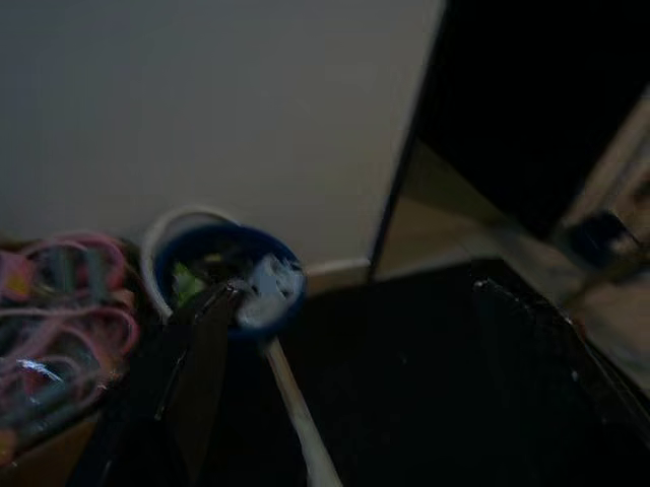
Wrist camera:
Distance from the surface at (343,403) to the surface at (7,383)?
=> 64.9 centimeters.
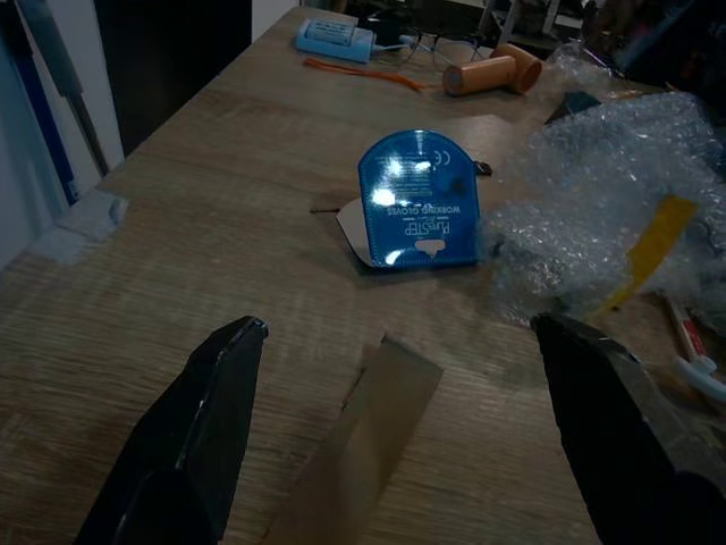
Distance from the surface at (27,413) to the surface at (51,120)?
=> 63.9 centimeters.
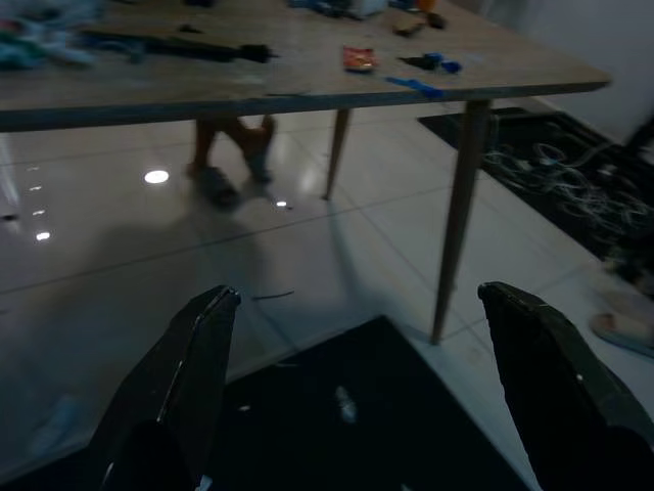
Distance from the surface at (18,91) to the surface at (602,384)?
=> 42.4 centimeters.
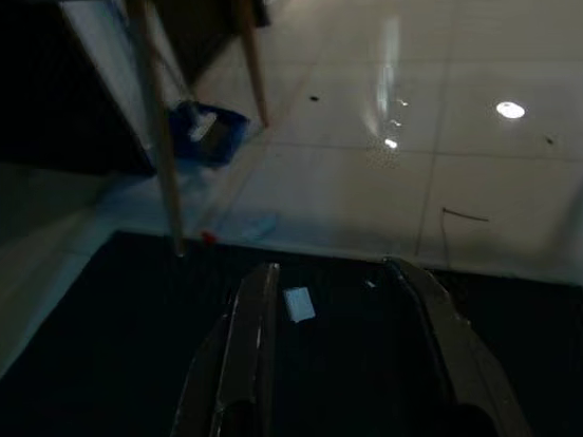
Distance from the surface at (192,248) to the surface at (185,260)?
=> 4.0 centimeters.
